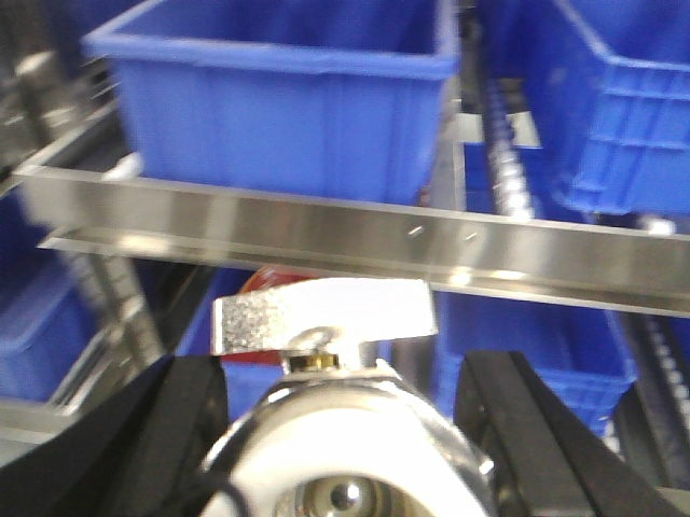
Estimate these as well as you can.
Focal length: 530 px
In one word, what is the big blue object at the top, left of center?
Bin
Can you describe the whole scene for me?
A shiny metal rack holds several blue plastic bins, with more blue bins visible lower down and something red in one of them. In the foreground, a shiny rounded object with a flat metallic piece on top sits between dark gripper parts. The background is somewhat blurry.
Give the depth of the spot at pixel (x=386, y=204) relative to the camera. Round it.
57 centimetres
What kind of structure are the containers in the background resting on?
They are resting on a metal rack or shelving frame with shiny silver bars.
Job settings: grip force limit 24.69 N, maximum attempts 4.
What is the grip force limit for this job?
24.69 N
